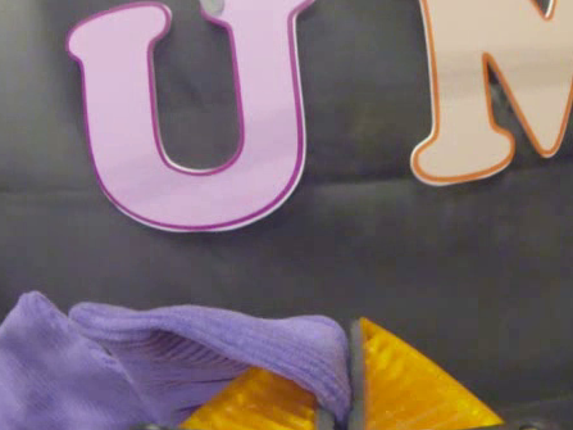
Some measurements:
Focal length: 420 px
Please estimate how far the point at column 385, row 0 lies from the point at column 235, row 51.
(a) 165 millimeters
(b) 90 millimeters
(a) 165 millimeters
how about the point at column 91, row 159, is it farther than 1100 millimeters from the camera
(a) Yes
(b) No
(b) No
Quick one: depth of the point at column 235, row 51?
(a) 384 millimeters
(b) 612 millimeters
(a) 384 millimeters
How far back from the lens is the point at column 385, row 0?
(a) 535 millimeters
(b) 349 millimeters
(b) 349 millimeters
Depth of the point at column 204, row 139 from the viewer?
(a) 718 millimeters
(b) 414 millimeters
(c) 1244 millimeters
(b) 414 millimeters
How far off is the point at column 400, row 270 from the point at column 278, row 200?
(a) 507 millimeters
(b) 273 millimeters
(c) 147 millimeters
(c) 147 millimeters
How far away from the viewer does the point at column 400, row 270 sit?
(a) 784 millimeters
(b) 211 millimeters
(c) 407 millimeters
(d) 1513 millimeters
(c) 407 millimeters
